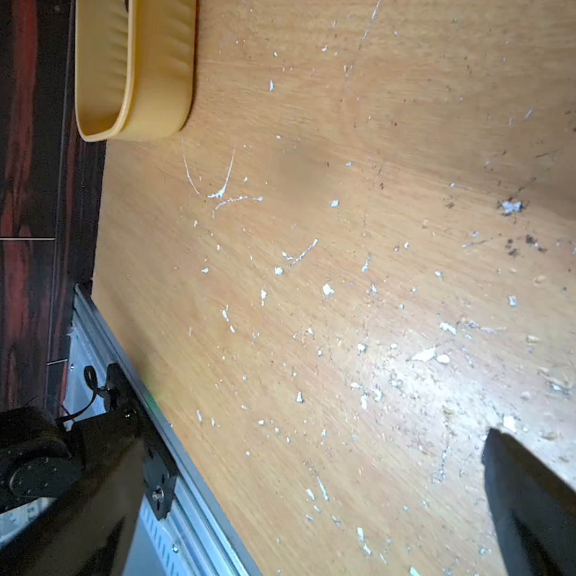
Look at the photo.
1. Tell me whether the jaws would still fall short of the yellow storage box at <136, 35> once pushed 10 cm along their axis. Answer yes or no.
yes
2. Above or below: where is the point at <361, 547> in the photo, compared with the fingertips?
below
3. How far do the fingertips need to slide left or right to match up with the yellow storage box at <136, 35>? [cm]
13.9 cm left
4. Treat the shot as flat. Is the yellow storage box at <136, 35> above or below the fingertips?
above
